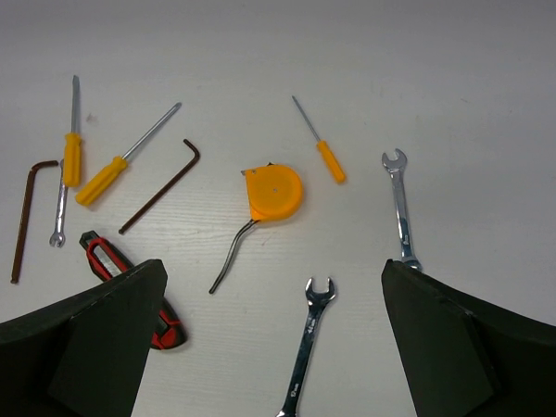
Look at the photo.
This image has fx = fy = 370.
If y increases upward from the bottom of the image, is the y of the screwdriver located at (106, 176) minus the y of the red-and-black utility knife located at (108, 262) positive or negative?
positive
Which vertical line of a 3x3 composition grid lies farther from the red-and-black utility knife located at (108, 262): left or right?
right
